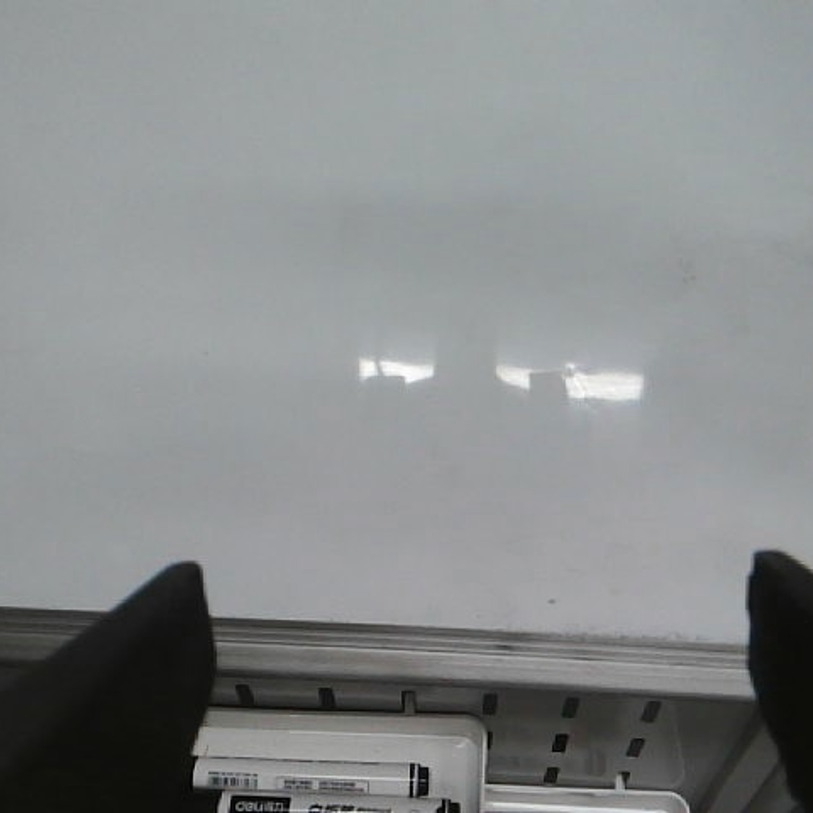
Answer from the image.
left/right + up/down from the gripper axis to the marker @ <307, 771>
You'd move 84 millimetres left and 245 millimetres down.
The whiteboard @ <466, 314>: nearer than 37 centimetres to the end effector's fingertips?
Yes
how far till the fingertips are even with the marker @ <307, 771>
Close to 217 millimetres.
